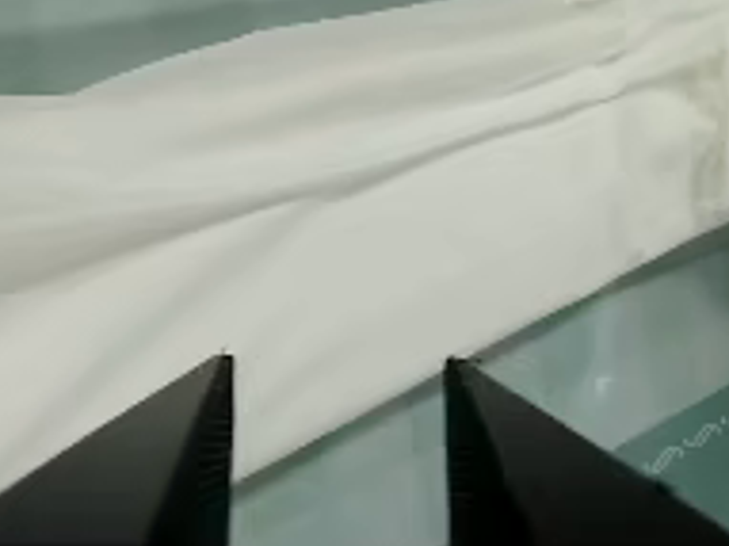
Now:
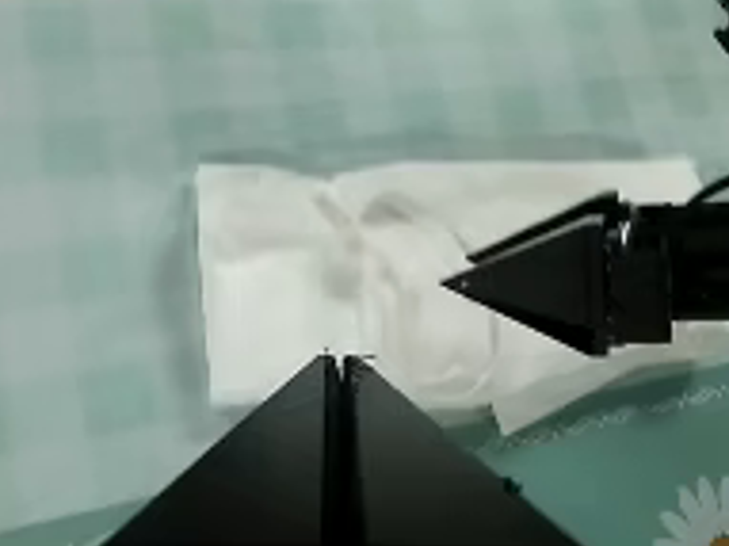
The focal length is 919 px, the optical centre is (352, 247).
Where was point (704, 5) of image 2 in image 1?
out of view
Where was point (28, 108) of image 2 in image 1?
out of view
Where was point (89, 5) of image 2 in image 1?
out of view
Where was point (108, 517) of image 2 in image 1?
out of view
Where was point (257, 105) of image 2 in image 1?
out of view
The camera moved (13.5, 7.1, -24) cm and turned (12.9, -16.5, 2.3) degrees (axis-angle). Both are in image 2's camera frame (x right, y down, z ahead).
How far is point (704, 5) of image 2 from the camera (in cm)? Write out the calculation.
In image 1: out of view, so can't triangulate
Depth ≈ 75.4 cm
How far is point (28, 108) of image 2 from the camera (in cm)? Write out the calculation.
In image 1: out of view, so can't triangulate
Depth ≈ 55.0 cm
